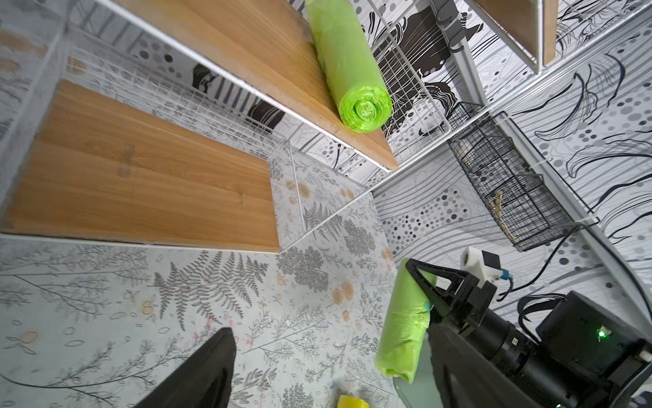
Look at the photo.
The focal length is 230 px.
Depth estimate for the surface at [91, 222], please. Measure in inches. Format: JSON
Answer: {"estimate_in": 9.4}
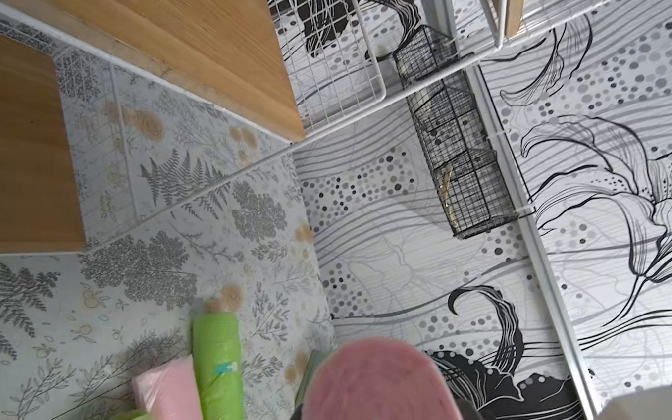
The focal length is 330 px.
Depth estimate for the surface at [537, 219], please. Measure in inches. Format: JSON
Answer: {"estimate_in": 24.5}
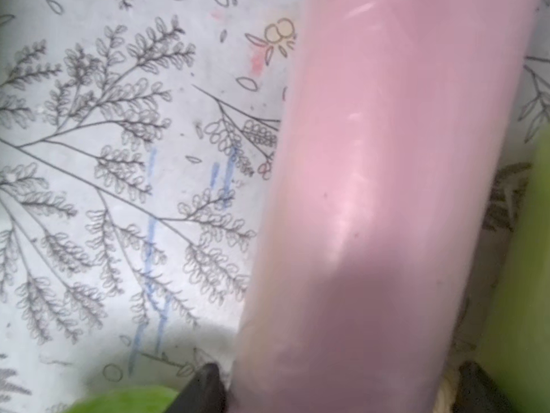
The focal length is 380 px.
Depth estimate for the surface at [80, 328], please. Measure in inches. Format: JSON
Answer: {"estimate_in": 5.6}
